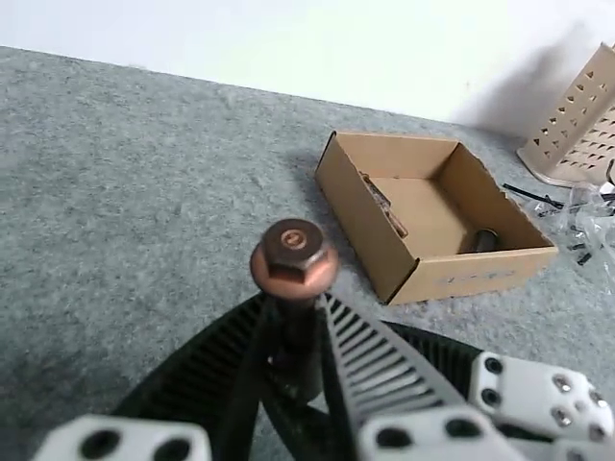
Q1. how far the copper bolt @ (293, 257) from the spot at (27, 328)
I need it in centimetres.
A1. 19.7 centimeters.

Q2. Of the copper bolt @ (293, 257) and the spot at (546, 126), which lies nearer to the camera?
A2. The copper bolt @ (293, 257).

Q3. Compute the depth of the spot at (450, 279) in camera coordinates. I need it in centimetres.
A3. 32.5 centimeters.

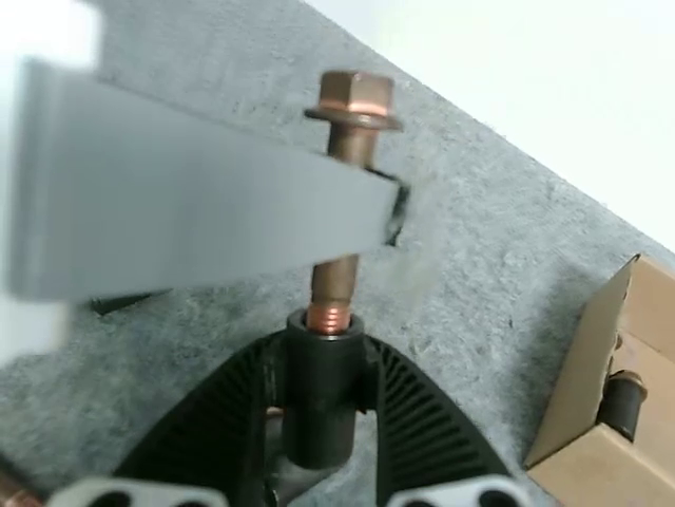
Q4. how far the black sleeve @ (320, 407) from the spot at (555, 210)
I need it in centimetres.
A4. 34.8 centimeters.

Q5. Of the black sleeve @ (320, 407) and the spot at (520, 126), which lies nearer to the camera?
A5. The black sleeve @ (320, 407).

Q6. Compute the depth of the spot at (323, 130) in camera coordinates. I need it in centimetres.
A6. 37.2 centimeters.

